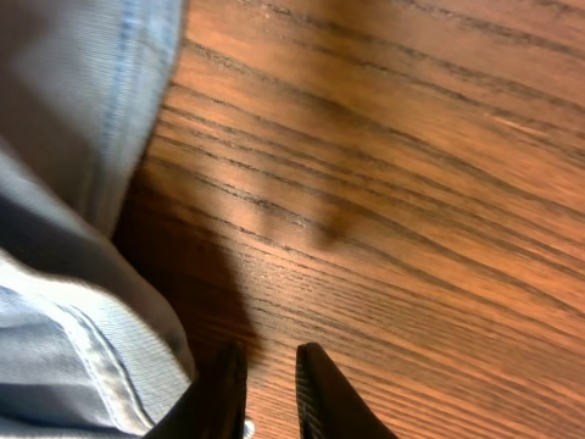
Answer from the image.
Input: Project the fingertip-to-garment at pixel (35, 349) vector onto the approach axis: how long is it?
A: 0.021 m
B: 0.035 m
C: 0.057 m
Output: A
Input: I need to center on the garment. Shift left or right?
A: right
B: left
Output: B
